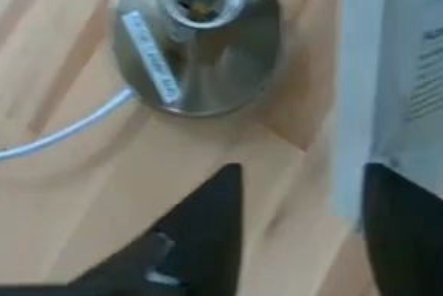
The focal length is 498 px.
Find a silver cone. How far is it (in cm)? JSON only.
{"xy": [196, 29], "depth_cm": 21.8}
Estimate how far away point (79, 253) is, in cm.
26.6
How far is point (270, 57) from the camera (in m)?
0.282
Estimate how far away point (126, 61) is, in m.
0.271
